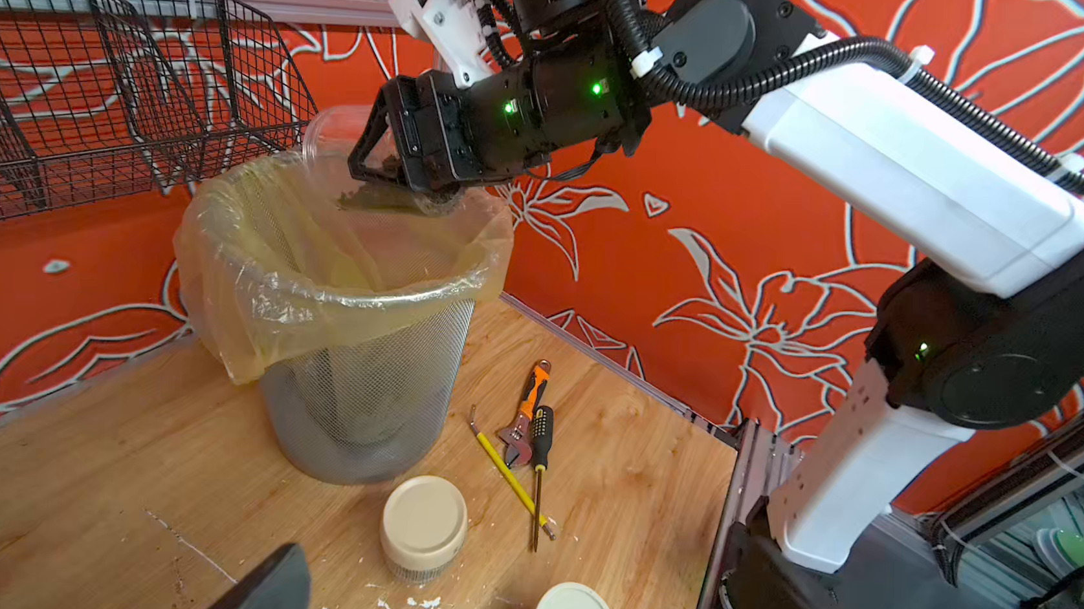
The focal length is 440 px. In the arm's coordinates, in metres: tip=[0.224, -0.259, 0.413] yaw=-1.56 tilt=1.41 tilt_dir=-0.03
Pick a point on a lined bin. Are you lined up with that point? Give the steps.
Lined bin: pixel (361, 398)
Going straight down, the gripper lands: below the image
Offset right in the image ≈ -0.101 m
Offset up in the image ≈ 0.247 m
Image right, in the arm's axes = (cos(yaw), sin(yaw)) = (cos(-1.56), sin(-1.56)) = (0.011, -1.000)
Image up, in the arm's axes = (-sin(yaw), cos(yaw)) = (1.000, 0.011)
Move = offset right × image right + offset up × image up = -0.101 × (0.011, -1.000) + 0.247 × (1.000, 0.011) = (0.246, 0.104) m
Goal = tip + move = (0.224, -0.259) + (0.246, 0.104) = (0.470, -0.155) m
Length of the move = √(0.246² + 0.104²) = 0.267 m
Lined up (within 0.02 m)? 0.267 ≥ 0.02, so no
